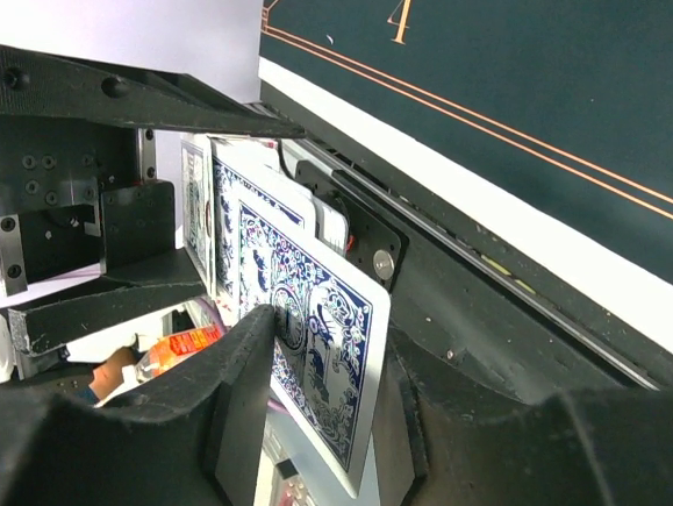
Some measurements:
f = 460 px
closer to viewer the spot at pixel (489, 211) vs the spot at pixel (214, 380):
the spot at pixel (214, 380)
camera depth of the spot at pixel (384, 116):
17 inches
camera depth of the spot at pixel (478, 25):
13 inches
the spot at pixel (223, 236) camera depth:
7 inches
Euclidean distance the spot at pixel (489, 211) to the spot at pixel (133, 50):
19 inches
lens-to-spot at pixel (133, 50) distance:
22 inches
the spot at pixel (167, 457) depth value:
2 inches
